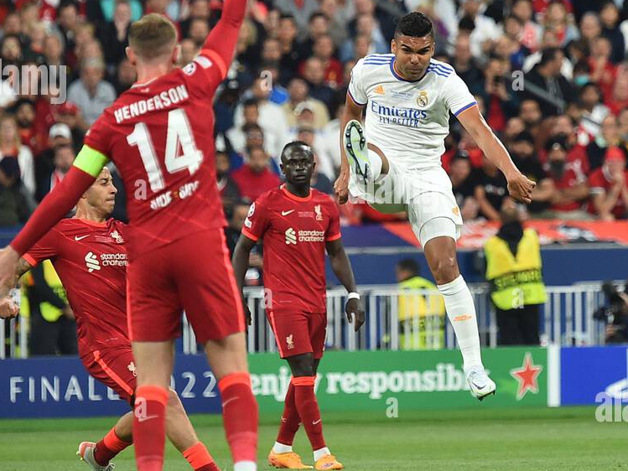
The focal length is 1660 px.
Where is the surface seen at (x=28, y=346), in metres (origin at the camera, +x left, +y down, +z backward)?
(3.17, 1.23, -18.63)

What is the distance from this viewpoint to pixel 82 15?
2145cm

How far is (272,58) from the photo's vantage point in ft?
69.9

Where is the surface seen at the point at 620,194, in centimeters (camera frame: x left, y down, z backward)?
(-387, -51, -2082)

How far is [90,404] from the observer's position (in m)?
18.4

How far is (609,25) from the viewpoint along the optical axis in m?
22.8

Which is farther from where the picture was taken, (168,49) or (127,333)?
(127,333)

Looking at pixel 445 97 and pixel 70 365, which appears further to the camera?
pixel 70 365

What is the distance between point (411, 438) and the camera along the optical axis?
51.5ft

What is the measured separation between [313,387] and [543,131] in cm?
944

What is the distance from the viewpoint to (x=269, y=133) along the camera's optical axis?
20.5 meters

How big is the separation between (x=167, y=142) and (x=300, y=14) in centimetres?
1451

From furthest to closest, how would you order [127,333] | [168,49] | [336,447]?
[336,447] → [127,333] → [168,49]

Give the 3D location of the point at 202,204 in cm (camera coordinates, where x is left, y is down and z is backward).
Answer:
(54, -15, -807)

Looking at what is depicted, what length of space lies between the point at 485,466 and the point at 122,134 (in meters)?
5.40

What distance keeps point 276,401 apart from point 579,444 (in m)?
4.89

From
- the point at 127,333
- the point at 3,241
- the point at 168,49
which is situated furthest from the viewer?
the point at 3,241

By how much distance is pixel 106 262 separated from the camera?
35.9ft

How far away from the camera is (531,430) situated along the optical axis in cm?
1644

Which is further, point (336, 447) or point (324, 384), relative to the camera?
point (324, 384)

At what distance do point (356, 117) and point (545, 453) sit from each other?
325cm

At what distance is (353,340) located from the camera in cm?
1925

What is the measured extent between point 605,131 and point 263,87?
14.5 ft
